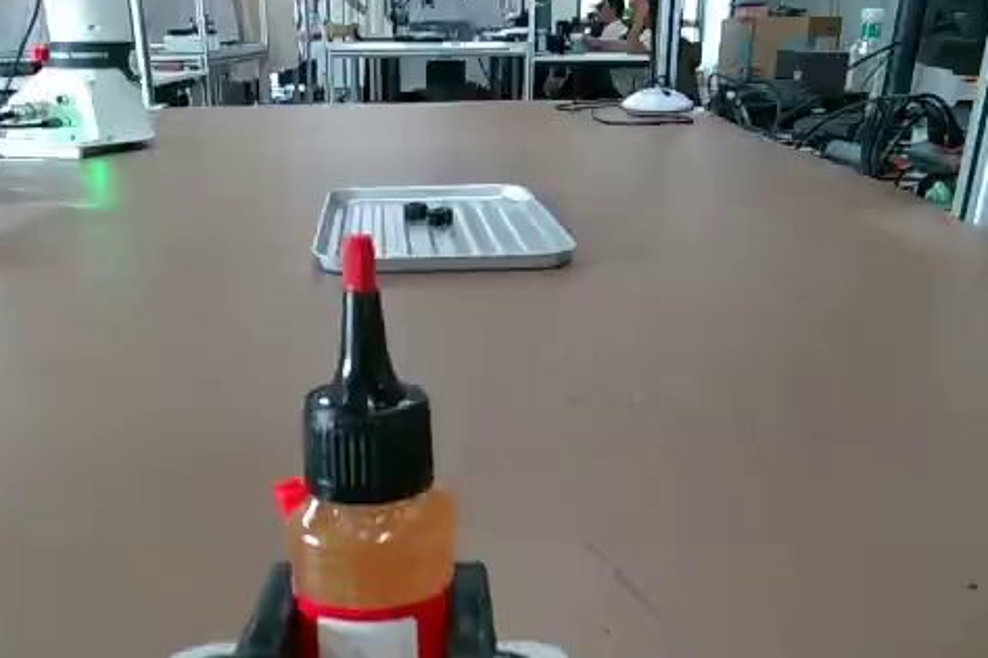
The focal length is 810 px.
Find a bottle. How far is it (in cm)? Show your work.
Location: (368, 527)
Edges: (284, 532), (454, 515)
Span in pixels = √((454 − 284)² + (532 − 515)²) = 171 px
True span ≈ 2.8 cm
Depth = focal length × true span ÷ span in pixels = 810 × 2.8 ÷ 171 = 13.3 cm
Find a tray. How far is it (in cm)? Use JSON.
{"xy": [502, 230], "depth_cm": 67.7}
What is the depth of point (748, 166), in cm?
101.1
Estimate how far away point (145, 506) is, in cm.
31.0
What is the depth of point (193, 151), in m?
1.170
